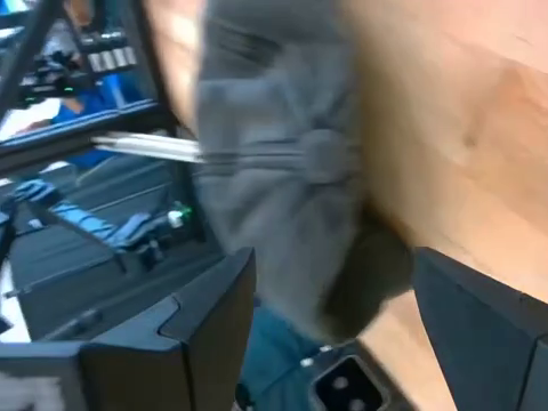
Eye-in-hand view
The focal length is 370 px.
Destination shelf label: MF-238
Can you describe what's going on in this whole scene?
A soft grey fabric item lies on a light wooden surface, with dark gripper jaws reaching in from the bottom of the view. Dark equipment and some blue items are visible off to the left. The picture is somewhat blurry.
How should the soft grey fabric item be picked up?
Pinch a fold of the fabric gently and lift it slowly so it doesn't snag or stretch.
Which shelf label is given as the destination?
The destination shelf label is MF-238.
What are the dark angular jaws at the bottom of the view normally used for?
Gripping and picking things up
Pick the nearer of the surface at (88, 291) and the blurred hat near (275, 148).
blurred hat near (275, 148)
